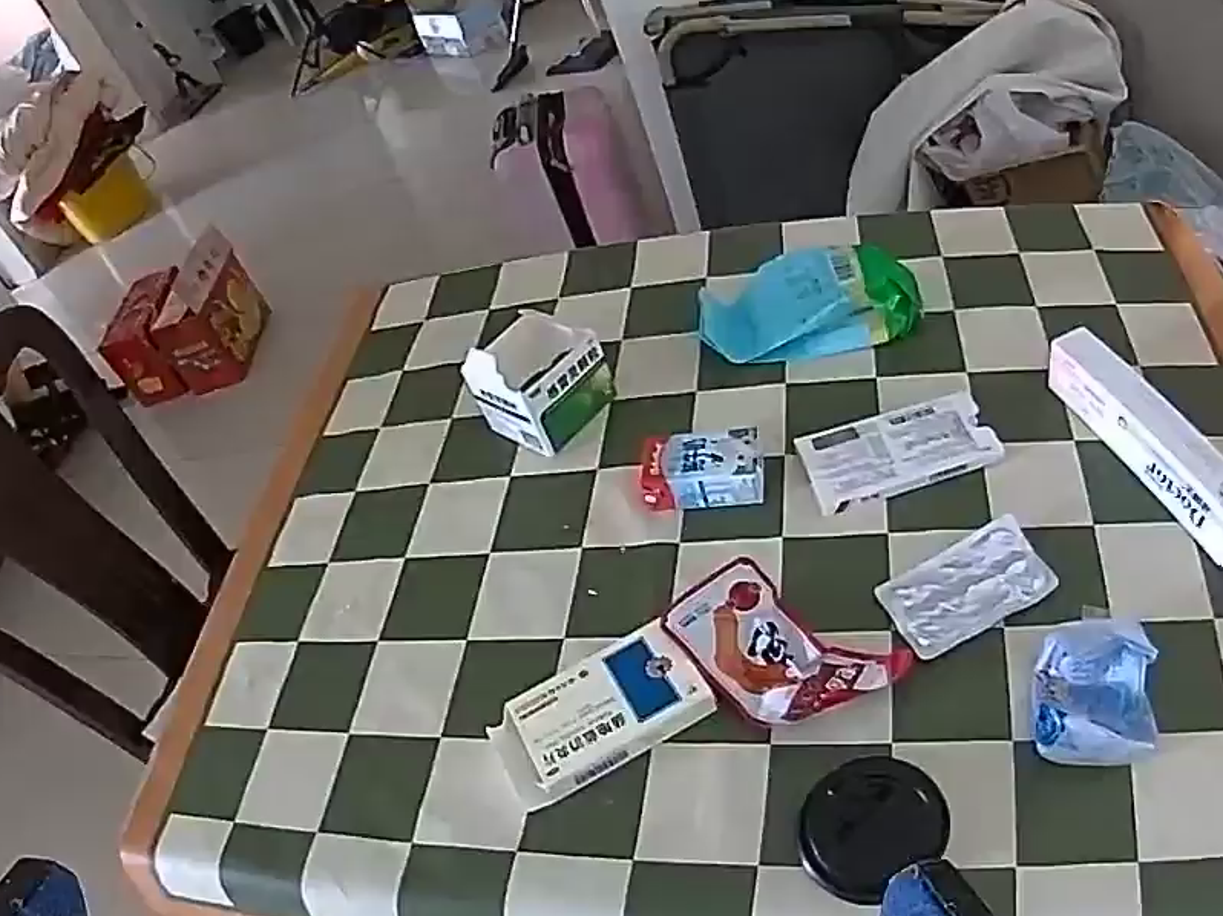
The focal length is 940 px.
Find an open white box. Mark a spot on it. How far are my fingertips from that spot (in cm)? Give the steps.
Where the fingertips would meet: pixel (494, 855), depth ~ 12.9 cm
Open white box: pixel (535, 379), depth ~ 71.6 cm
Forward = object depth - fingertip depth = 71.6 - 12.9 = 58.7 cm
Right of the fingertips ~ 3.7 cm
Down from the fingertips ~ -20.5 cm
Straight-line distance = sqrt(forward**2 + right**2 + down**2) = sqrt(58.7**2 + 3.7**2 + (-20.5)**2) = 62.3 cm
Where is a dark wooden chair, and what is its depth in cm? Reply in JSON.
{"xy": [17, 490], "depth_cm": 106.0}
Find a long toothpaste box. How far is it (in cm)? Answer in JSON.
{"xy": [1157, 444], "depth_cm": 50.8}
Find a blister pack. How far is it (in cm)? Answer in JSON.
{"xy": [967, 587], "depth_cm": 55.2}
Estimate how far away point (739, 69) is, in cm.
125.4
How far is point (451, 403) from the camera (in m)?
0.852
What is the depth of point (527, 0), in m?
3.459
